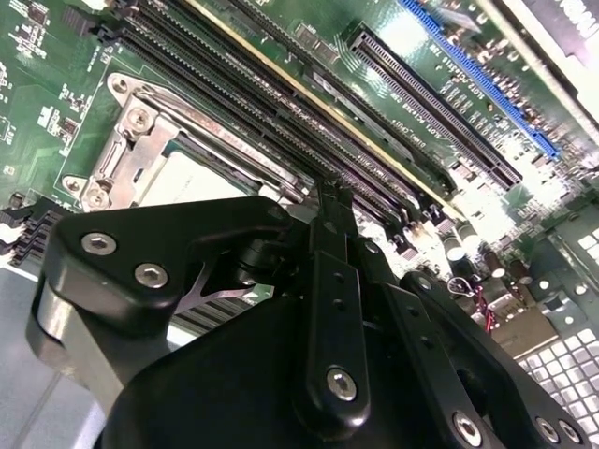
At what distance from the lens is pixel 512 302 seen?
0.18 meters

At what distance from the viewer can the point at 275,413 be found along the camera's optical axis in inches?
2.44

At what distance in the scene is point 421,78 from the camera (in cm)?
13.6

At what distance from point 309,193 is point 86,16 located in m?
0.10

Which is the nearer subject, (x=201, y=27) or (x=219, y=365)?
(x=219, y=365)

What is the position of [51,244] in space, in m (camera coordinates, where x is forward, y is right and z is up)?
(0.070, -0.047, -0.004)

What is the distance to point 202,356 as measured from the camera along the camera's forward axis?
0.217 feet

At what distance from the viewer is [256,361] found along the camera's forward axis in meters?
0.07

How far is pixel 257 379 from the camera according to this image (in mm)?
67

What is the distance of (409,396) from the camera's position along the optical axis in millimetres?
73

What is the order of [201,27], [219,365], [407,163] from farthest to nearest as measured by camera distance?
[407,163] > [201,27] > [219,365]

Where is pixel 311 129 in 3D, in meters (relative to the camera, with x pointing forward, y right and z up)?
(0.145, 0.005, 0.036)

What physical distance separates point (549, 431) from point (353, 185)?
107 mm

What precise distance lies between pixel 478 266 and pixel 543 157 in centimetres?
6.0

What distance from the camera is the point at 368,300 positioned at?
10.5cm

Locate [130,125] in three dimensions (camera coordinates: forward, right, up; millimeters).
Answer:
(143, -65, 37)

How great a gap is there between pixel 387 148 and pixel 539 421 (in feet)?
0.33

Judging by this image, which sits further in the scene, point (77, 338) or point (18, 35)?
point (18, 35)

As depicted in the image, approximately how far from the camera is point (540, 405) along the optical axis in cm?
8.2

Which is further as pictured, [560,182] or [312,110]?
[560,182]

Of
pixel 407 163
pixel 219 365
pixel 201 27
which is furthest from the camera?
pixel 407 163

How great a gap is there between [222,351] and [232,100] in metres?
0.10
